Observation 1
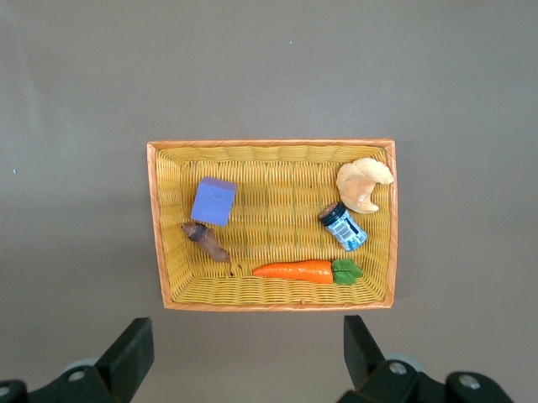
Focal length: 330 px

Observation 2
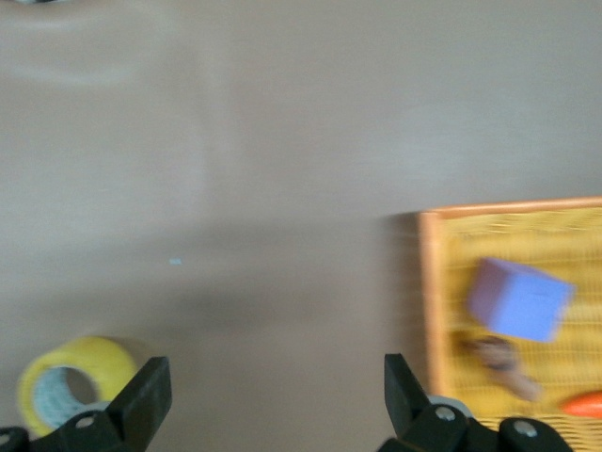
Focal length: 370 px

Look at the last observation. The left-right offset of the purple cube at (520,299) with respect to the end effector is 22 cm right.
